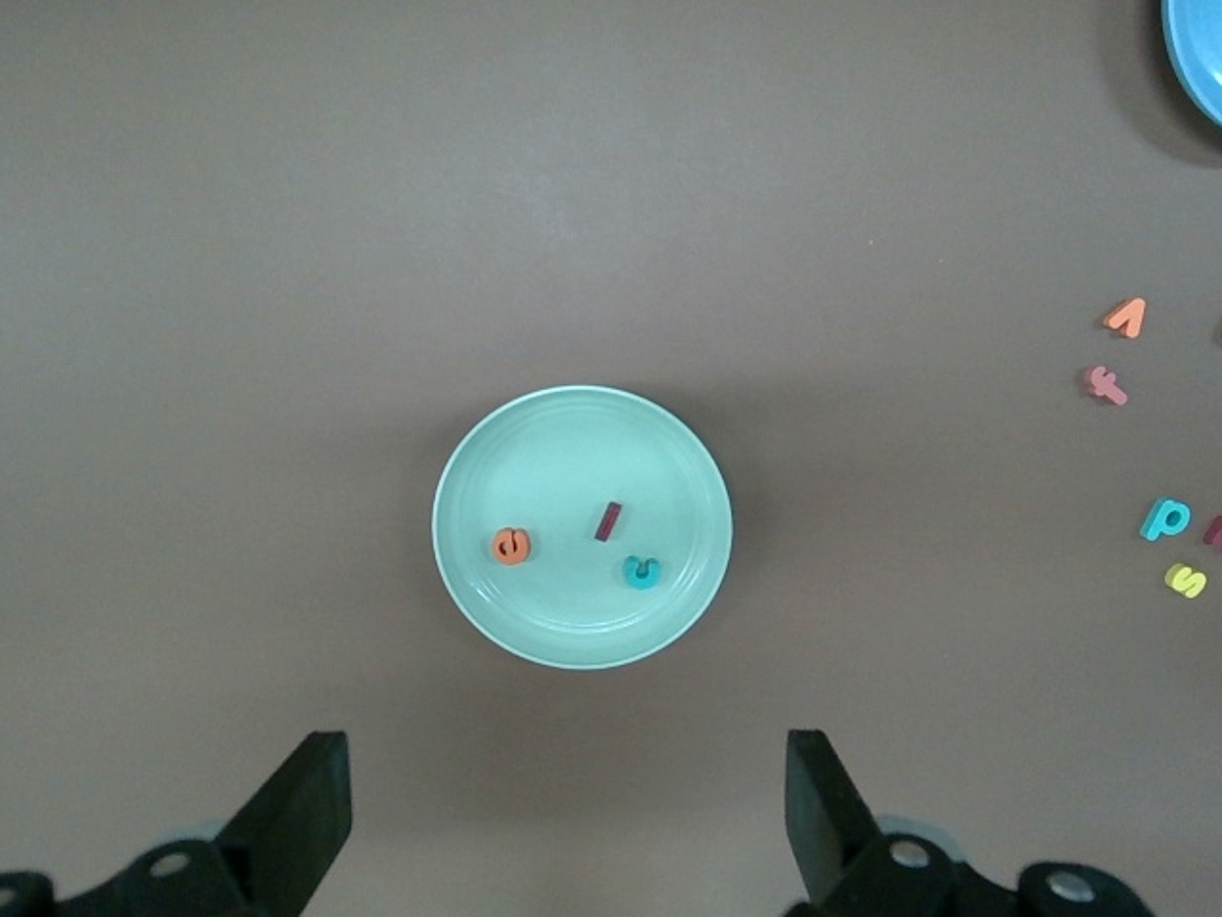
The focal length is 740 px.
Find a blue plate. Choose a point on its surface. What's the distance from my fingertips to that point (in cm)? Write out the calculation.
Where the fingertips would meet: at (570, 746), depth: about 16.4 cm
Blue plate: at (541, 467), depth: about 49.8 cm
Forward = object depth - fingertip depth = 49.8 - 16.4 = 33.4 cm
Right of the fingertips: about -4.1 cm
Down from the fingertips: about -6.2 cm
Straight-line distance = sqrt(forward^2 + right^2 + down^2) = sqrt(33.4^2 + (-4.1)^2 + (-6.2)^2) = 34.2 cm
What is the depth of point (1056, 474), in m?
0.514
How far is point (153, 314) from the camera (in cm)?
47.1
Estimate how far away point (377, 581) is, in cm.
51.9
